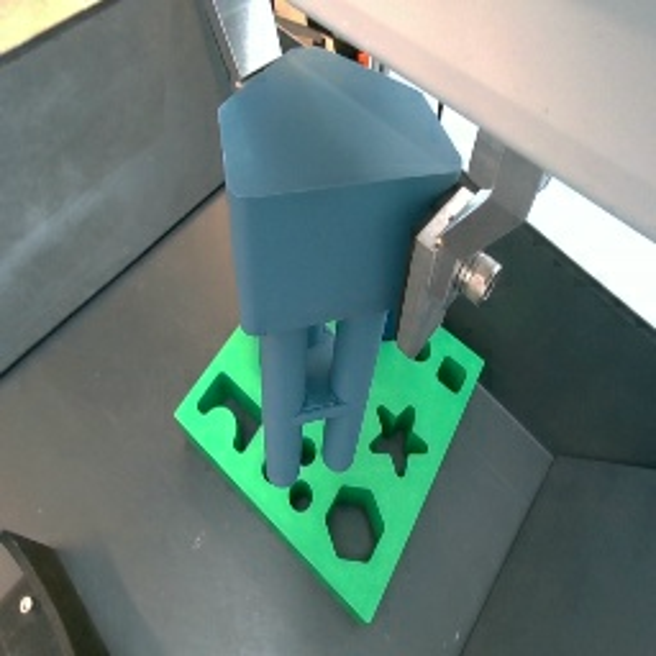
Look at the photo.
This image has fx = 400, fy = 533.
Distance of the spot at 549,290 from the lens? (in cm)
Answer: It's about 38 centimeters away.
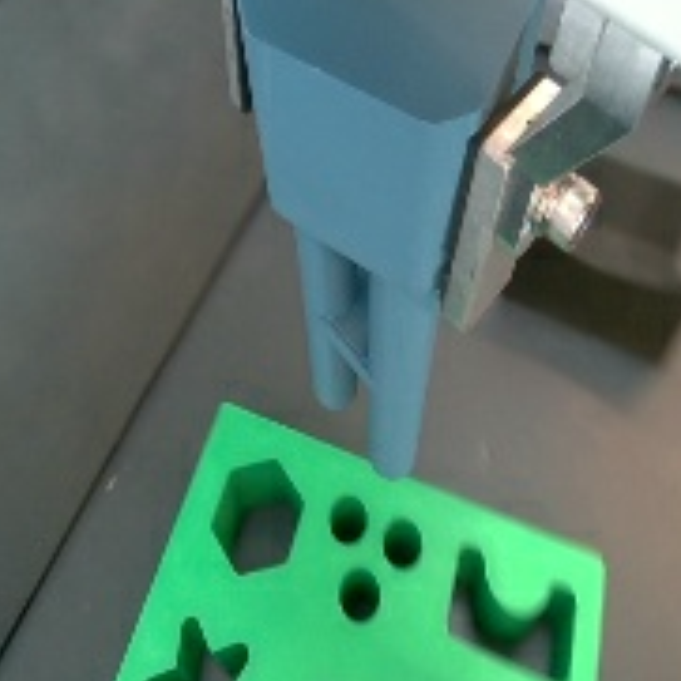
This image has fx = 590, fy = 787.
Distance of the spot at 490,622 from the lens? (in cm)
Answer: It's about 34 centimeters away.
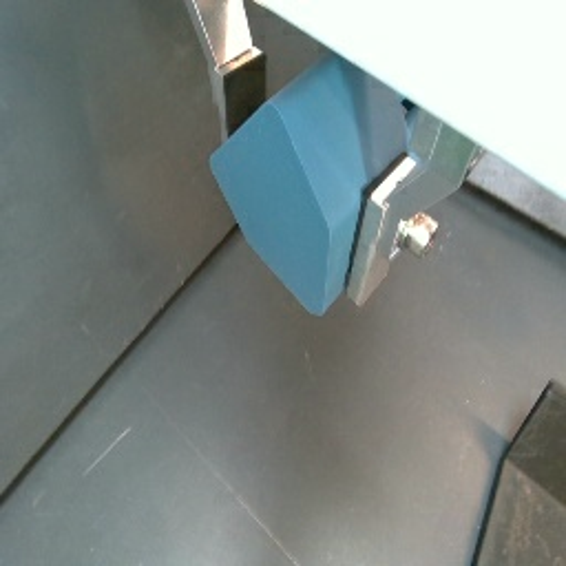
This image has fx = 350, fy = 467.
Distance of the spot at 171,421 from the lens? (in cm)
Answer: It's about 20 centimeters away.
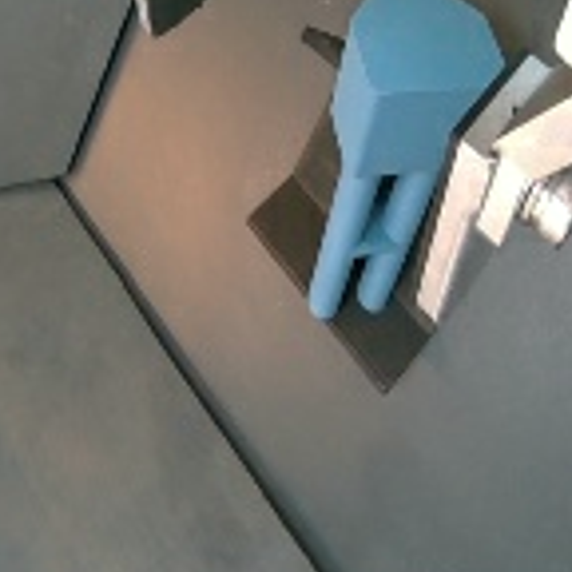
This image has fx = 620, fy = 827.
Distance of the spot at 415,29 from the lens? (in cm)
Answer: It's about 26 centimeters away.
